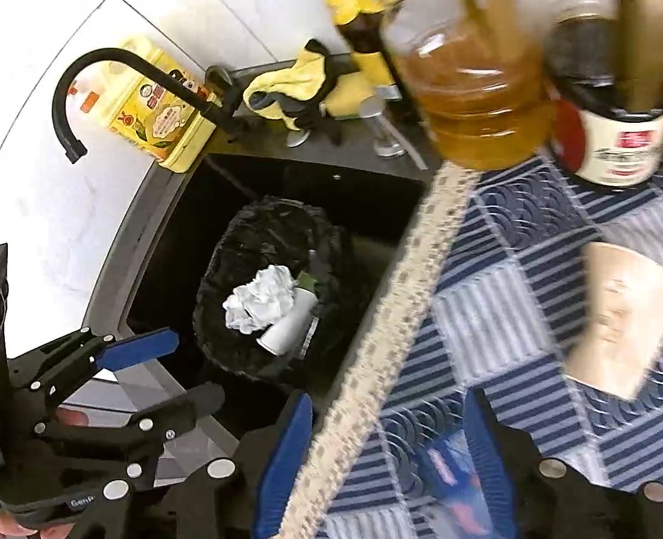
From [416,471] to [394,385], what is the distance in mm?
70

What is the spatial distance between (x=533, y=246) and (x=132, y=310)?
561mm

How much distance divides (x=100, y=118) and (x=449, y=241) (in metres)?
0.51

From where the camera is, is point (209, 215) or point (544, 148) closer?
point (544, 148)

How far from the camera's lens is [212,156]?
563 mm

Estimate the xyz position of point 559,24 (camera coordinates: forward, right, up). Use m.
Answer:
(0.174, 0.143, 0.172)

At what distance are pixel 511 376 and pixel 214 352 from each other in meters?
0.38

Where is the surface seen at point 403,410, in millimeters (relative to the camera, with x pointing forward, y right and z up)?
(262, 54, -106)

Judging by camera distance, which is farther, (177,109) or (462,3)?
(177,109)

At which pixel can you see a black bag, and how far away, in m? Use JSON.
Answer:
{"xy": [269, 236], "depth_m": 0.560}

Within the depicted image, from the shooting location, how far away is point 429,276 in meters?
0.29

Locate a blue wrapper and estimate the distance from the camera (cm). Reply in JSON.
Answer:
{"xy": [449, 474], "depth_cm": 20.8}

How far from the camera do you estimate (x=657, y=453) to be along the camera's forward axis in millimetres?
153

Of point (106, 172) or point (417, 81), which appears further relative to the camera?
point (106, 172)

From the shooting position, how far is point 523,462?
73mm

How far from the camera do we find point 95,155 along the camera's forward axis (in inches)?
19.44

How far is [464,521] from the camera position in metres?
0.19

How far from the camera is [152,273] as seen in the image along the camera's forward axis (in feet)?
1.81

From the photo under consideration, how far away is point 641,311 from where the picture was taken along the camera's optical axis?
162mm

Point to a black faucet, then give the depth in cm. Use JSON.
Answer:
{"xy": [155, 73], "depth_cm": 39.3}

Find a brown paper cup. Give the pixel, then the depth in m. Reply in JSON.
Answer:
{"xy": [624, 318], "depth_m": 0.164}
